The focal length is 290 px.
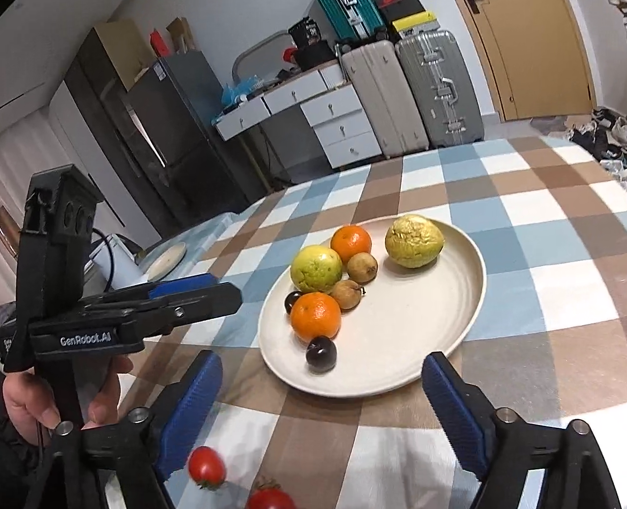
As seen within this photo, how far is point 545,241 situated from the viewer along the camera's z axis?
23.6 centimetres

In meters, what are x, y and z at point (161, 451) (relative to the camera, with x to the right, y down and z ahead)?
(-0.043, 0.053, 0.058)

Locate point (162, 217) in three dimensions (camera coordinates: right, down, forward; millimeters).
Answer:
(-1828, -476, 3168)

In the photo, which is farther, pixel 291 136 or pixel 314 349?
pixel 291 136

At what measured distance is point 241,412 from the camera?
0.799 ft

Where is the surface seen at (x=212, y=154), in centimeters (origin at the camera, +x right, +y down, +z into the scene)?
(-87.1, -88.4, 231.6)

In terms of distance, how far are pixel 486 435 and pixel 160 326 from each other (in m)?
0.14

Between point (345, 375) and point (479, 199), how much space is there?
11.58 inches

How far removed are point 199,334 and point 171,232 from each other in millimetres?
3340

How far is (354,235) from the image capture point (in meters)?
0.32

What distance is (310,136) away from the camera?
7.903 ft

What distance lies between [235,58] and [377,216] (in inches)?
104.88

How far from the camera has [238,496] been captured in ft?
0.55

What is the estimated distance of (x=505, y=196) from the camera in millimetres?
327

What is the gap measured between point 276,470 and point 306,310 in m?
0.14

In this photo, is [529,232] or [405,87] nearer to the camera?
[529,232]

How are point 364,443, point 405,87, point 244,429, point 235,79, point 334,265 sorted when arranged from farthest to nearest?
point 235,79, point 405,87, point 334,265, point 244,429, point 364,443

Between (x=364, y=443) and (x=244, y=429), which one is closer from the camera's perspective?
(x=364, y=443)

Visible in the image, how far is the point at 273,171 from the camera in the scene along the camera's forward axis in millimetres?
2748

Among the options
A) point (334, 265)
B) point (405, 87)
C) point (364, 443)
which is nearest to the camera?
point (364, 443)

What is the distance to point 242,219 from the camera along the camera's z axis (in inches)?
28.24

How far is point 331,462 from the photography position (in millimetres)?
172

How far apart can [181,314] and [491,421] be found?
14.5 cm
